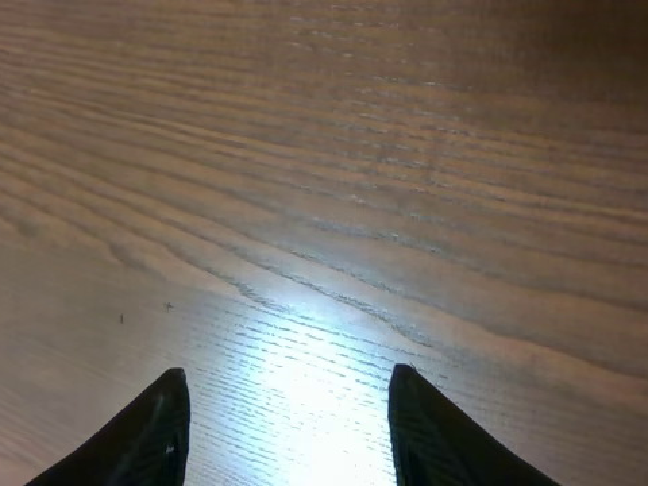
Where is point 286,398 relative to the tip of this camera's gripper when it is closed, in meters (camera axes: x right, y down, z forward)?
(-0.013, 0.055, 0.156)

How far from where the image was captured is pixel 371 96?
0.214 metres

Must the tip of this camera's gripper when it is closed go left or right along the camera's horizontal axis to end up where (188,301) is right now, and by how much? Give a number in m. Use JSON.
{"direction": "left", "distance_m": 0.073}

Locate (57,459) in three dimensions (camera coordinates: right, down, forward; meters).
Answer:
(-0.199, 0.162, 0.308)

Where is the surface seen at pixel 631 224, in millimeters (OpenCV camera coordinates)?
(129, -8, 195)

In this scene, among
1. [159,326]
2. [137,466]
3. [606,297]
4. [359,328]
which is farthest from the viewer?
[159,326]

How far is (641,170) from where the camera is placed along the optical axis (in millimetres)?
191

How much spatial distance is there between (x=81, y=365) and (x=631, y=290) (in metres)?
0.318

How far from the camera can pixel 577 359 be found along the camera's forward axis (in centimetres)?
20.9

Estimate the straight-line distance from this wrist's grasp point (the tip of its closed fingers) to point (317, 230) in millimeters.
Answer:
142

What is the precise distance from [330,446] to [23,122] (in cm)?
28.0

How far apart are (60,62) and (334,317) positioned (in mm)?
228

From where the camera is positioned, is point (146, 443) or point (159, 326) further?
point (159, 326)

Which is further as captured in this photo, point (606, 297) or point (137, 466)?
point (606, 297)

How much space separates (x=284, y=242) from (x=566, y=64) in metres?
0.151

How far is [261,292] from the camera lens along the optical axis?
0.802ft

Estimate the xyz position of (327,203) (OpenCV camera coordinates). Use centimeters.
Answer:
(0.1, -2.0, 22.7)

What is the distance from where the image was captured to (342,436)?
245 mm

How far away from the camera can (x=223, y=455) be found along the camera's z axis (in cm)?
26.8

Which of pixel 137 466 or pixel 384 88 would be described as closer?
pixel 137 466

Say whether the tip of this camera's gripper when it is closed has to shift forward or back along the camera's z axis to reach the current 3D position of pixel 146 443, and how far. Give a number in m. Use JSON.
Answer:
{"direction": "back", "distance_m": 0.026}

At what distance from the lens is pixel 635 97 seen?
188 millimetres

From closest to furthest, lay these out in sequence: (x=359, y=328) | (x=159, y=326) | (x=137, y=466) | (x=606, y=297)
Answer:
(x=137, y=466)
(x=606, y=297)
(x=359, y=328)
(x=159, y=326)

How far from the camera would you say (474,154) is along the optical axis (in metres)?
0.206

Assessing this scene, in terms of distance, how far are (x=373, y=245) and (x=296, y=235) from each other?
4.1 centimetres

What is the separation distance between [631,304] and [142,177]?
255mm

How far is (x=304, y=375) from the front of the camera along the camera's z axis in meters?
0.246
